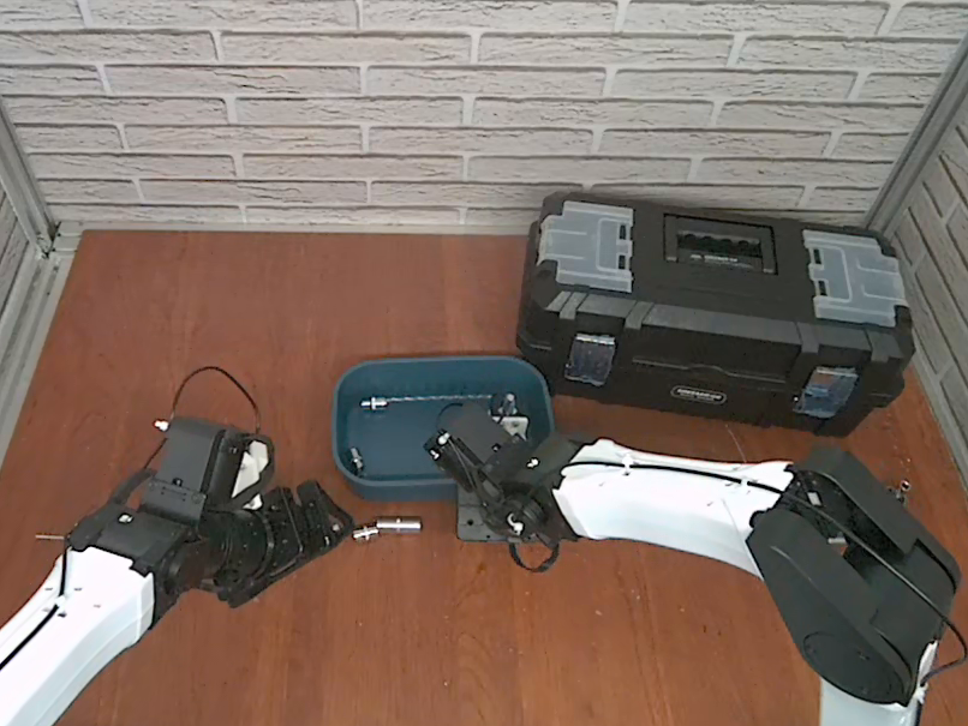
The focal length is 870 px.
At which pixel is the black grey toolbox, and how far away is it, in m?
(811, 306), 0.918 m
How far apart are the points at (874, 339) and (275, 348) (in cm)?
68.4
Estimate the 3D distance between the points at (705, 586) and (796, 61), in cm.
63.2
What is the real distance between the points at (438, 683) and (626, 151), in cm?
71.2
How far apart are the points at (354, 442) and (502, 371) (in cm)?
18.9
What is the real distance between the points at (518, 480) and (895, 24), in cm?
74.9
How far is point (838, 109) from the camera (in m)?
1.118
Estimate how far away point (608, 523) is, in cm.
63.9
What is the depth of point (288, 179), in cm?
120.4
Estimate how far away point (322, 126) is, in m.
1.139
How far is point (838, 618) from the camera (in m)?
0.486
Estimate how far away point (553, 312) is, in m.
0.930
